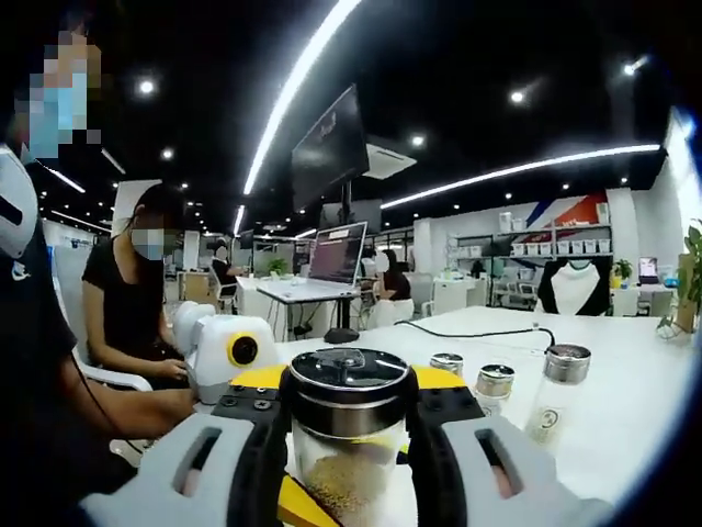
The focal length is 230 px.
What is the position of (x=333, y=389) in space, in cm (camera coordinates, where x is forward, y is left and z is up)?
(7.5, 0.5, -4.6)

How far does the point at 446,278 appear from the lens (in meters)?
3.831

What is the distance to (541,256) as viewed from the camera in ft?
11.585

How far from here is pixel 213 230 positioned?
5701 mm

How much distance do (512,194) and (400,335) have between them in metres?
5.404

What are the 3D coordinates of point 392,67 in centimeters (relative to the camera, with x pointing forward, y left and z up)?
(163.1, -42.5, 191.4)

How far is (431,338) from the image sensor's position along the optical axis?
0.612 meters

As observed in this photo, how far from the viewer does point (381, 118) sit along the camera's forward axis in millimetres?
2513

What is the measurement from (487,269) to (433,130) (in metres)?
2.460

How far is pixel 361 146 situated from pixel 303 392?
0.689 m

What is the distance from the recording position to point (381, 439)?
0.078 m

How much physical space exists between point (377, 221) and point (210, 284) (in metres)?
3.979

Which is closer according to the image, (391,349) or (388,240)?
(391,349)

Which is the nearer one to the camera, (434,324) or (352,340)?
(352,340)

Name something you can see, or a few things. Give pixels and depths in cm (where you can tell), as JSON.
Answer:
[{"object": "lid", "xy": [347, 390], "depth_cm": 7.5}, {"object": "laptop", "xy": [335, 258], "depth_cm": 88.7}, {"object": "seated person", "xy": [137, 296]}]

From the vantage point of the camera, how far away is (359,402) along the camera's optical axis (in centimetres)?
7.4

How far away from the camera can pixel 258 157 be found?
3.014 m

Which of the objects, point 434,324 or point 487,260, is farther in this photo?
point 487,260
